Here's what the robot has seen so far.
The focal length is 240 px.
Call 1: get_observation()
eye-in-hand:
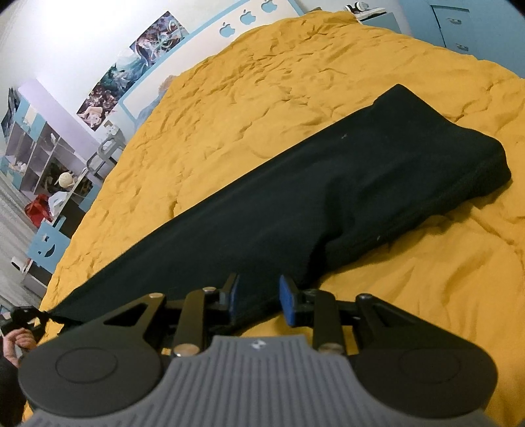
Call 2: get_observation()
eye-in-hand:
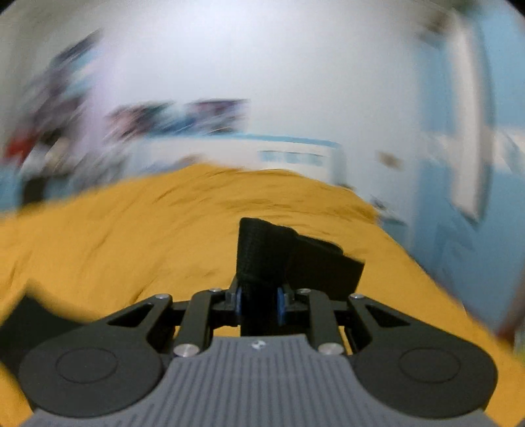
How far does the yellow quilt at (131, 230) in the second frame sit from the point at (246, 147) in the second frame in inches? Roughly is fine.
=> 47 inches
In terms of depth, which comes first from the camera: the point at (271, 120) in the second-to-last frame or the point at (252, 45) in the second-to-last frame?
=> the point at (271, 120) in the second-to-last frame
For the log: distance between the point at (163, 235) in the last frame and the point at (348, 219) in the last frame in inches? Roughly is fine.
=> 31 inches
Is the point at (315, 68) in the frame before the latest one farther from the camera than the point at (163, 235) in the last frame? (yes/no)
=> no
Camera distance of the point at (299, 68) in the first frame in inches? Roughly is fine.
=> 24 inches
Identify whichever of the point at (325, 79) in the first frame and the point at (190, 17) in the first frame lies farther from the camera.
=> the point at (190, 17) in the first frame
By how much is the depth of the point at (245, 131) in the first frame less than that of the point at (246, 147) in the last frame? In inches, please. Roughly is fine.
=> 51 inches
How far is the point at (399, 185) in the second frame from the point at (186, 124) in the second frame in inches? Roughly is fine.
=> 70 inches
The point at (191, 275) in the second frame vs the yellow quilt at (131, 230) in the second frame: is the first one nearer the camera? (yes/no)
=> yes
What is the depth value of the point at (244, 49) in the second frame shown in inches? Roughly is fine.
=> 65 inches
